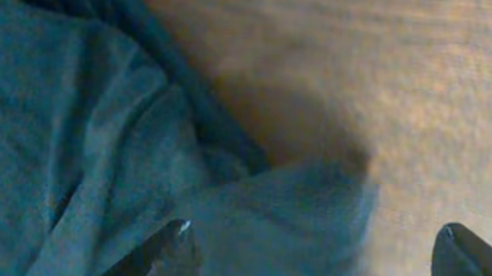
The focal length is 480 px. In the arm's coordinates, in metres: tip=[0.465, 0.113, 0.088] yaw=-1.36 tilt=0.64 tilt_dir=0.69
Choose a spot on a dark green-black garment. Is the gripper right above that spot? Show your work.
Dark green-black garment: pixel (47, 138)
Spot straight below the gripper: (394, 191)
Offset right in the picture ≈ -0.131 m
Offset up in the picture ≈ 0.021 m
Picture right, in the arm's axes = (cos(yaw), sin(yaw)) = (cos(-1.36), sin(-1.36)) = (0.209, -0.978)
Picture up, in the arm's axes = (-sin(yaw), cos(yaw)) = (0.978, 0.209)
Move = offset right × picture right + offset up × picture up = -0.131 × (0.209, -0.978) + 0.021 × (0.978, 0.209) = (-0.007, 0.133) m
Goal = tip + move = (0.465, 0.113) + (-0.007, 0.133) = (0.458, 0.246) m
Length of the move = √((-0.007)² + 0.133²) = 0.133 m
Lined up (within 0.02 m)? 0.133 ≥ 0.02, so no
